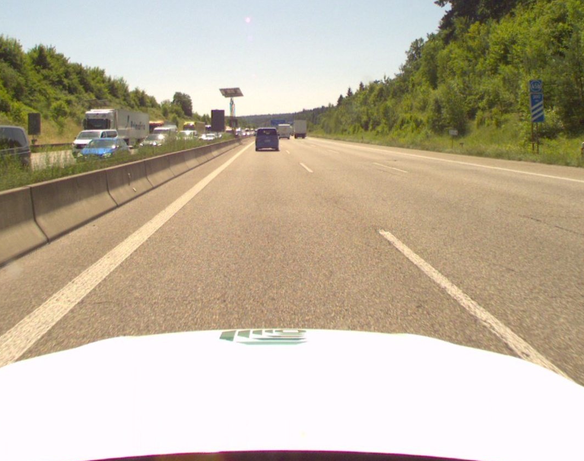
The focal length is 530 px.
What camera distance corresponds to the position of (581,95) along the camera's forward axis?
2981cm

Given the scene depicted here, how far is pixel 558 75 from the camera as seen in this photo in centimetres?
3391

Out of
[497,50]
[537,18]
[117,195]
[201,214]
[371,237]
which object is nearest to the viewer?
[371,237]

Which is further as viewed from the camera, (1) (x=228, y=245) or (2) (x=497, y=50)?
(2) (x=497, y=50)

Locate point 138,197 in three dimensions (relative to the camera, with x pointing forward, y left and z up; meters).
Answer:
(12.11, 3.58, 0.74)

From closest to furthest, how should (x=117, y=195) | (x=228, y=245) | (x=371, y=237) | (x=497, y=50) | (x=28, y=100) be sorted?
(x=228, y=245)
(x=371, y=237)
(x=117, y=195)
(x=497, y=50)
(x=28, y=100)

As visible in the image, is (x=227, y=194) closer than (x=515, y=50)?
Yes

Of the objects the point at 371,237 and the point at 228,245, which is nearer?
the point at 228,245

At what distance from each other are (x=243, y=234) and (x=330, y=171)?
1238cm

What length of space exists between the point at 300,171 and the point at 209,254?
1339 centimetres

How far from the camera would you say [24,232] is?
6.84 meters

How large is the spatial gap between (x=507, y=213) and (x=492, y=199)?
1.93 metres

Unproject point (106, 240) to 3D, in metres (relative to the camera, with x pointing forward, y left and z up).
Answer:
(7.46, 2.63, -0.12)

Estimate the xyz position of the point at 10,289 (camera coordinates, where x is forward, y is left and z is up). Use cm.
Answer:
(519, 276, -56)

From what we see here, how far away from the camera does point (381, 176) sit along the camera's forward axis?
17.3 meters

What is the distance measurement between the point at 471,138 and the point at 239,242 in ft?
129

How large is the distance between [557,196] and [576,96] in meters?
22.7

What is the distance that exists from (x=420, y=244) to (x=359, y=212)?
2.81 meters

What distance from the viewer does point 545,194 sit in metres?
12.6

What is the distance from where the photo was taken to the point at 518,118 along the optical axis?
39.7 metres

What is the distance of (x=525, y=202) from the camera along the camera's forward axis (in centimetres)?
1116

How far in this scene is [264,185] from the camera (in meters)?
14.8

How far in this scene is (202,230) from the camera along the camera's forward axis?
816 cm
